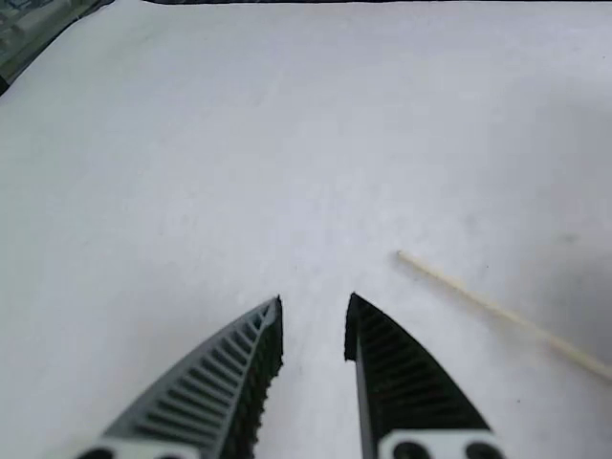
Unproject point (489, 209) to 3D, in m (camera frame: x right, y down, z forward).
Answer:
(0.105, -0.011, 0.250)

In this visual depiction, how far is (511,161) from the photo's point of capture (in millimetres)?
270

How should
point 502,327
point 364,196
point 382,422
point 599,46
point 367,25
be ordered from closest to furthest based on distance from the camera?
point 382,422 < point 502,327 < point 364,196 < point 599,46 < point 367,25

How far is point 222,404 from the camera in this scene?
0.09 m

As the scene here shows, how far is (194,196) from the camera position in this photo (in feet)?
0.98

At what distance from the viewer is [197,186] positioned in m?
0.30

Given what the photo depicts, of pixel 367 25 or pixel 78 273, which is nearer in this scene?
pixel 78 273

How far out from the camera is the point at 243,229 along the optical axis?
274 millimetres

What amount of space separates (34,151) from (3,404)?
0.724 feet

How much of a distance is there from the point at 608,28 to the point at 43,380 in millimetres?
460

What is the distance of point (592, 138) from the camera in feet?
0.89

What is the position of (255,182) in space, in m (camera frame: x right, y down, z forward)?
(-0.035, -0.033, 0.298)

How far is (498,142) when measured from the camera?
0.28 m

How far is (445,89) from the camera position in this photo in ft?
1.06

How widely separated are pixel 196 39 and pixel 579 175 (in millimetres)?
365

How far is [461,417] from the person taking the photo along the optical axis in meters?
0.08

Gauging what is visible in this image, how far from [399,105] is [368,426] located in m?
0.28

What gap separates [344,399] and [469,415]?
124mm

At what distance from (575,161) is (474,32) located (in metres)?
0.16

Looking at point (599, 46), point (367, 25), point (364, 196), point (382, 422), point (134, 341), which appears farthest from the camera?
point (367, 25)

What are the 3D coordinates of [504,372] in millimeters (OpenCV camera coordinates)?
(89, 64, 195)

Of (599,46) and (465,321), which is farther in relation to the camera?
(599,46)
